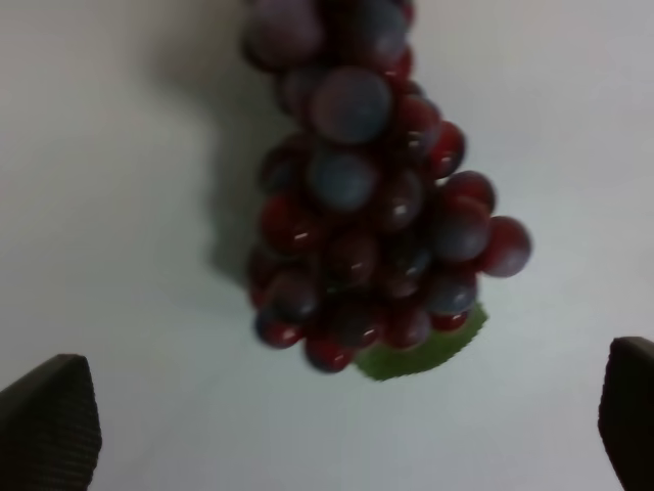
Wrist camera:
Q1. With y measured downward from the top of the image, whose center has the lower y number, the grapes @ 368,205 or the green leaf @ 424,353?
A1. the grapes

Q2. Sorting the grapes @ 368,205 and the green leaf @ 424,353 by pixel row counted from the top, smallest first, which ends up first in the list: the grapes @ 368,205 or the green leaf @ 424,353?
A2. the grapes

